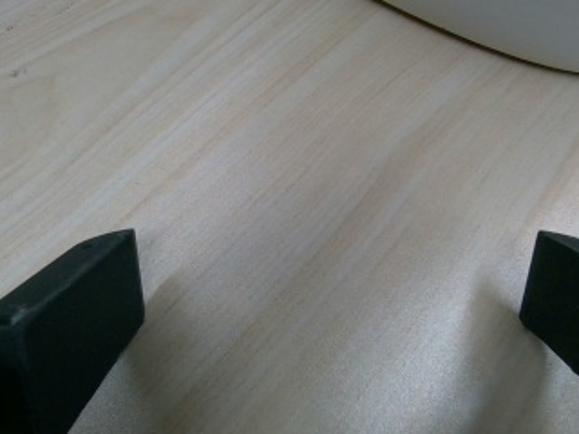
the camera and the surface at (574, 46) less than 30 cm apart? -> yes
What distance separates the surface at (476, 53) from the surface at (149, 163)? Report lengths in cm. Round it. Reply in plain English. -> ~12 cm
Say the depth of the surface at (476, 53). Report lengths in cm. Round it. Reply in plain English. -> I'd estimate 14 cm.
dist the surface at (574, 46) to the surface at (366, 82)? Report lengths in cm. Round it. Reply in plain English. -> About 7 cm.
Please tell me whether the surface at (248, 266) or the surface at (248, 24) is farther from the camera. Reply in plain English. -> The surface at (248, 24) is further.
